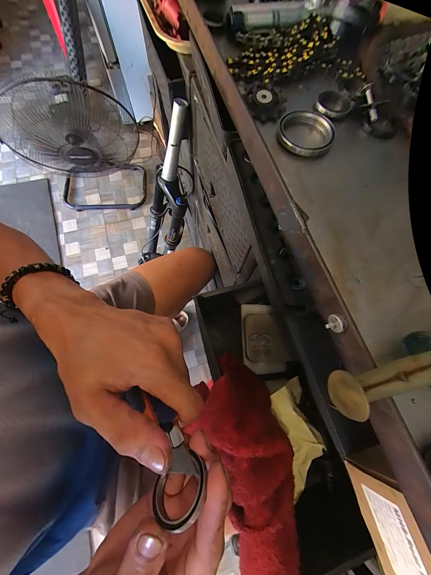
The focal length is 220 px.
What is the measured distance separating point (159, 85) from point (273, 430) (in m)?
0.694

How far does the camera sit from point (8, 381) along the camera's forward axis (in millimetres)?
221

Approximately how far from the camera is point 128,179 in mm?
1307

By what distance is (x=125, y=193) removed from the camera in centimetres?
124.4

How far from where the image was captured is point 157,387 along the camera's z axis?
15.6 centimetres

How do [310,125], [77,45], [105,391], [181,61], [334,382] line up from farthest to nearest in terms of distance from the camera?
[77,45], [181,61], [310,125], [105,391], [334,382]

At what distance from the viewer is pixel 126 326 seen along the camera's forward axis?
0.182 m

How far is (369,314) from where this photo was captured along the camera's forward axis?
15.6cm

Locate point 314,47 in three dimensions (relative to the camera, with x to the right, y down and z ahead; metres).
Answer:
(0.099, -0.239, 0.223)

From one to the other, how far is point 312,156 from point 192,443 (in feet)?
0.813

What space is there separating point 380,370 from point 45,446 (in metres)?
0.321

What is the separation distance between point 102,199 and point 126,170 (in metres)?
0.220

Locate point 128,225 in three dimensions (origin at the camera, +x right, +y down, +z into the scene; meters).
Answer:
(-0.458, -0.326, 1.182)

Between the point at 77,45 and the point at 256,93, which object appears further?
the point at 77,45

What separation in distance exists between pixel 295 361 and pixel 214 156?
383mm

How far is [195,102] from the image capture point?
1.366 ft

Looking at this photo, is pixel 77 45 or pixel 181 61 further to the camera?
pixel 77 45

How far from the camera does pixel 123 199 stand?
124.4 centimetres

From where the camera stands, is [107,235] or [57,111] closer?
[57,111]

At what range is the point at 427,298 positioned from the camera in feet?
0.525

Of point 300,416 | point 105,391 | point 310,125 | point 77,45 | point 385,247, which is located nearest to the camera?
point 105,391

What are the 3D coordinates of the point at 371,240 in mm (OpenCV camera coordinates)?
(120, -36, 173)

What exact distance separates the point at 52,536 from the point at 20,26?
2678 millimetres
